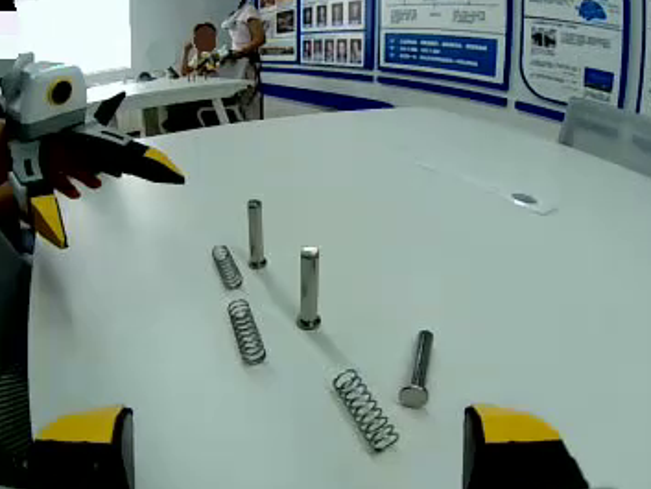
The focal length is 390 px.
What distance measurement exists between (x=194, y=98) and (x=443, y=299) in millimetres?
2180

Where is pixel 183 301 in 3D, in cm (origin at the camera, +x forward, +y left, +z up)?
(28.6, 10.9, -4.5)

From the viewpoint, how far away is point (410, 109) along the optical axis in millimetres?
1213

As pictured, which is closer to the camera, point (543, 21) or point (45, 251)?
point (45, 251)

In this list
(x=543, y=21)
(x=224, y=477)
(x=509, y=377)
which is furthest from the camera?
(x=543, y=21)

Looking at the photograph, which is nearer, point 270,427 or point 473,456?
point 473,456

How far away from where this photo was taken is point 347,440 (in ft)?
0.609

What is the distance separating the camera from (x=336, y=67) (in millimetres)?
3237

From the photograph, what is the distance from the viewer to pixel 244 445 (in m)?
0.179

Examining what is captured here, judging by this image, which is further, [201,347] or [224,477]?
[201,347]

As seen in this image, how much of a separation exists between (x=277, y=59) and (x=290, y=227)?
161.02 inches

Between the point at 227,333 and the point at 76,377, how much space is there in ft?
0.359

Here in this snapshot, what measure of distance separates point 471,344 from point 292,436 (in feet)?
0.453

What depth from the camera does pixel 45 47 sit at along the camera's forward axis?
2.975 metres

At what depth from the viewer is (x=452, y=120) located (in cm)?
106.8

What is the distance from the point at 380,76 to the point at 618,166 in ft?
7.866

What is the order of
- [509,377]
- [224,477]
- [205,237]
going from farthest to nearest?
[205,237] → [509,377] → [224,477]

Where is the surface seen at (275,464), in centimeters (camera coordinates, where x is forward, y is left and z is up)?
(17.0, 2.3, -10.9)

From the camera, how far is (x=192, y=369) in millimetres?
224

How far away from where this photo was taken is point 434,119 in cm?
108.7

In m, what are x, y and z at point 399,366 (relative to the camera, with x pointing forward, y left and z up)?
(0.235, -0.047, -0.077)

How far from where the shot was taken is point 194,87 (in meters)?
2.059

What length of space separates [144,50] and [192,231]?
4.387 m
